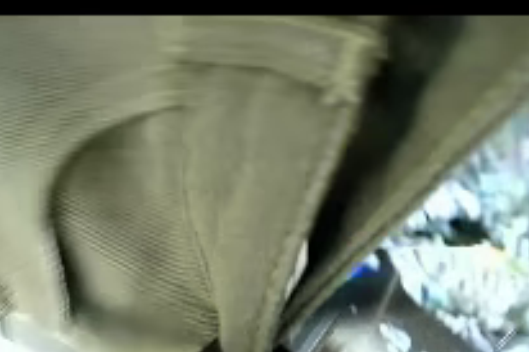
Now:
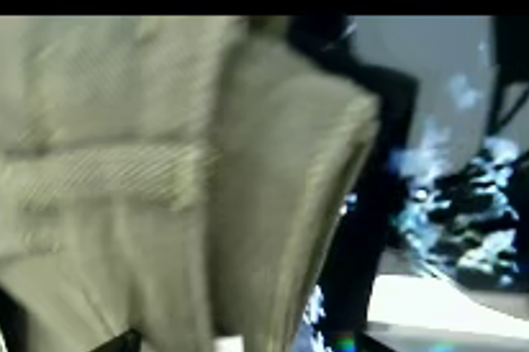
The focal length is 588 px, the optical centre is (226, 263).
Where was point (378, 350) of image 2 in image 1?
on the gripper
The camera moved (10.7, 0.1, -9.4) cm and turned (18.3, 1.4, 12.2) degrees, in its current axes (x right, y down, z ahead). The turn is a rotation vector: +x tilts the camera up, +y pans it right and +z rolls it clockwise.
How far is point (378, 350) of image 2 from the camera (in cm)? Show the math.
In image 1: it moves with the camera, so can't triangulate
Estimated depth ≈ 15.2 cm
